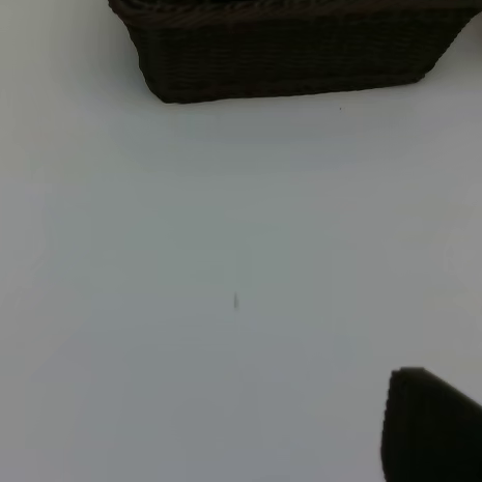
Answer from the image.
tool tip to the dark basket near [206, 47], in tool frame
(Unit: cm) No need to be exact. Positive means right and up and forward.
[+3, +2, +38]
